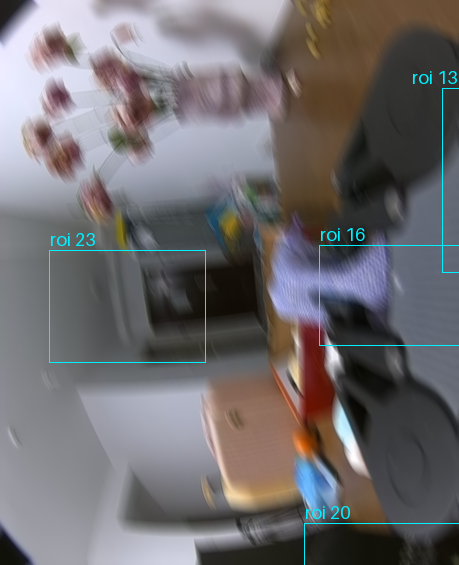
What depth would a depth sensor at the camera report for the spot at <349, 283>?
Approx. 9 centimeters.

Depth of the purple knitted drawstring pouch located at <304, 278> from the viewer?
Approx. 12 centimeters.

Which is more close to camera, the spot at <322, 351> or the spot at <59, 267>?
The spot at <322, 351>.

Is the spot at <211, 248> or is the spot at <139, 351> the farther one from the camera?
The spot at <139, 351>.

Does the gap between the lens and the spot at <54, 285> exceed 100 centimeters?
Yes.

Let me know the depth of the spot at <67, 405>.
Approx. 209 centimeters.

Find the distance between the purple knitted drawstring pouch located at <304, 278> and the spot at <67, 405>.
Approx. 315 centimeters.

